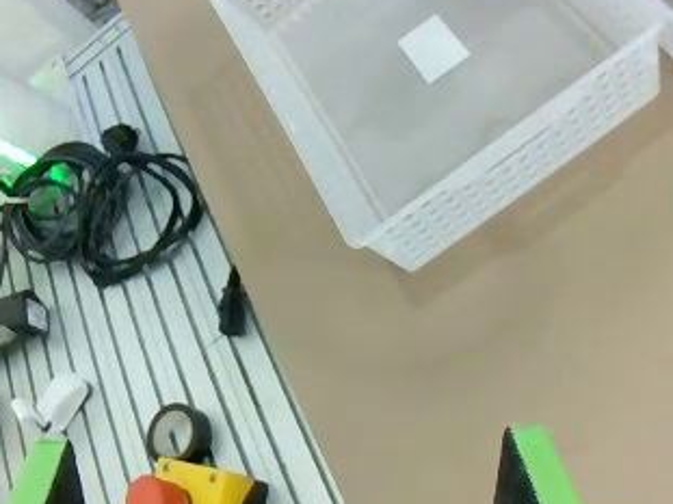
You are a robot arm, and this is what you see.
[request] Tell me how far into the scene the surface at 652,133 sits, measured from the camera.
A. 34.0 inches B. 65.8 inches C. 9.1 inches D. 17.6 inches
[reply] D
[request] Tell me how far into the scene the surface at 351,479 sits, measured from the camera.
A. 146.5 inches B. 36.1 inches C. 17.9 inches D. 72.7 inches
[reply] C
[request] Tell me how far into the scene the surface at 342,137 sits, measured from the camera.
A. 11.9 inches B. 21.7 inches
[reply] B
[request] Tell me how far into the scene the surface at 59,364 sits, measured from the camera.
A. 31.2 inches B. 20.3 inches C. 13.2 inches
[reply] A
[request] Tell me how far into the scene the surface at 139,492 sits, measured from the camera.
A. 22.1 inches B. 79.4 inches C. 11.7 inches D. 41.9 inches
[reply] A
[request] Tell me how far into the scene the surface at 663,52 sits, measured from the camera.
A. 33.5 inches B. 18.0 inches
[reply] B
